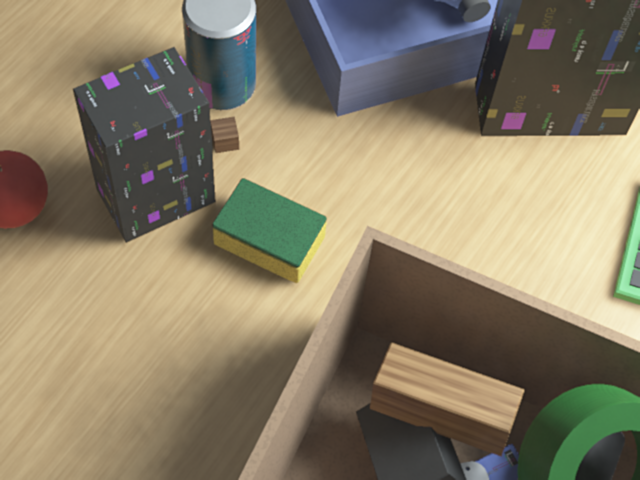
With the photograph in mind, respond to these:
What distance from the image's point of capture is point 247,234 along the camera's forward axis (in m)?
1.046

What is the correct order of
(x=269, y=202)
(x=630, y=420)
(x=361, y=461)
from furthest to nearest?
1. (x=269, y=202)
2. (x=361, y=461)
3. (x=630, y=420)

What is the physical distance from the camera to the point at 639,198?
1111mm

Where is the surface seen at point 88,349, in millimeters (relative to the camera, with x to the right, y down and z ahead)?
(-201, 95, 1030)

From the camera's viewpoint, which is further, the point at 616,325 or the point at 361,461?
the point at 616,325

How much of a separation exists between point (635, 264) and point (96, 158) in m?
0.488

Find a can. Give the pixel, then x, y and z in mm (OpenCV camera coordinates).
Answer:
(221, 49), at (-88, -170, 1061)

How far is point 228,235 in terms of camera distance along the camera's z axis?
3.455 ft

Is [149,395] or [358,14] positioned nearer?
[149,395]

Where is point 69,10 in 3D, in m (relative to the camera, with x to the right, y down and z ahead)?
(-0.253, -0.232, 1.200)

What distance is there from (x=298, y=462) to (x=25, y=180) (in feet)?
1.118

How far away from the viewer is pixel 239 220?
1.053 meters

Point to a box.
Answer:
[148,142]

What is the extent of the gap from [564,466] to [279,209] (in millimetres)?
372

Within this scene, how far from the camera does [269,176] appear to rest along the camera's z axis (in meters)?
1.119

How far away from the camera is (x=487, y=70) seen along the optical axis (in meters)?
1.115

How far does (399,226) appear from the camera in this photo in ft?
3.610

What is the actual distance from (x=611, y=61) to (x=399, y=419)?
1.229 ft

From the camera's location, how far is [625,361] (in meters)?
0.887
